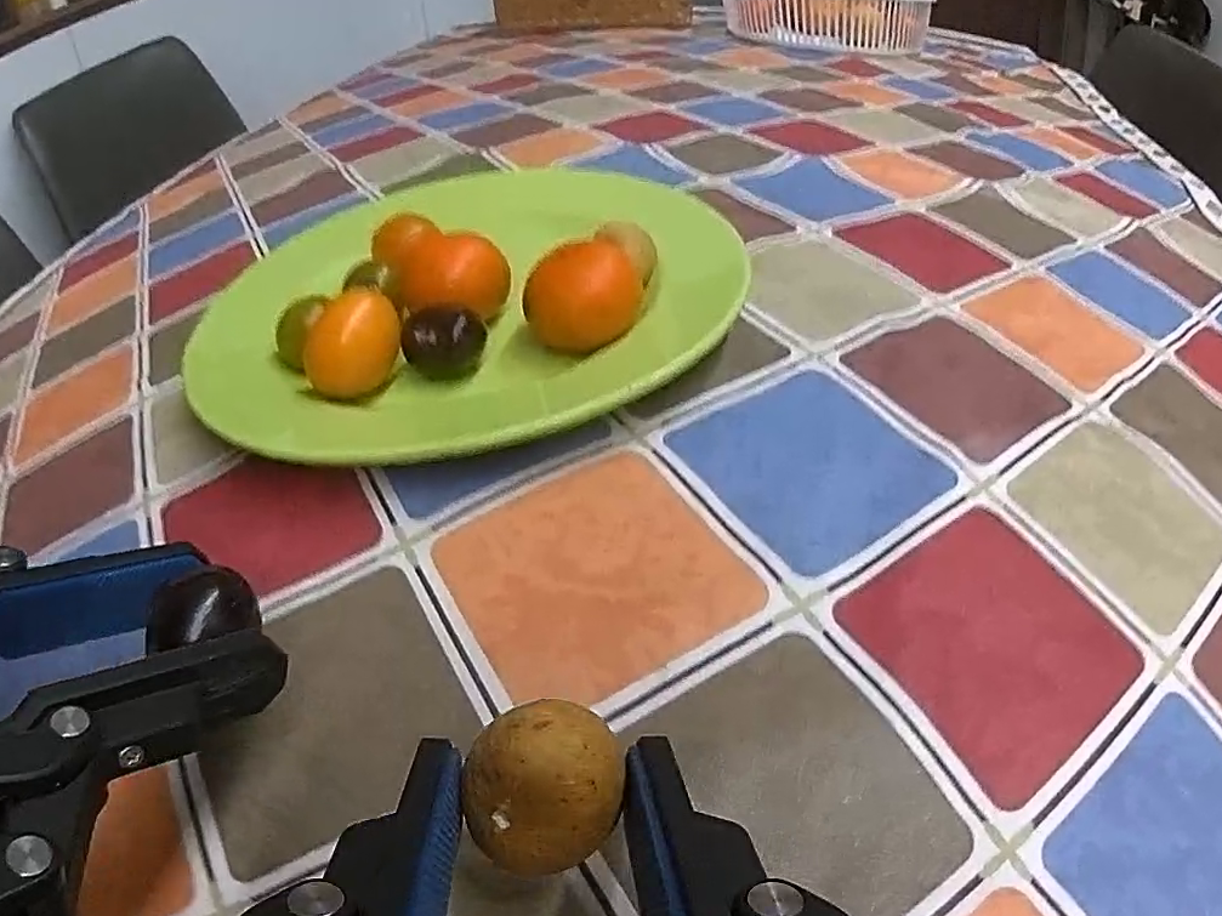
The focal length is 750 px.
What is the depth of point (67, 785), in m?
0.092
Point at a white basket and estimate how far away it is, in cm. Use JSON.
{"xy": [811, 9], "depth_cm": 59.4}
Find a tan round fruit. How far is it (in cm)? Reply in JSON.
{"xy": [541, 771], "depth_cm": 10.7}
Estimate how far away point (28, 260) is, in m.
0.689
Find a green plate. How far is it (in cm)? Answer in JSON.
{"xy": [528, 392], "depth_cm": 21.8}
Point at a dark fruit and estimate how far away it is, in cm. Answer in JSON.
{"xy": [441, 337], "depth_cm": 22.9}
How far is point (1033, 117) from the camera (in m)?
0.450
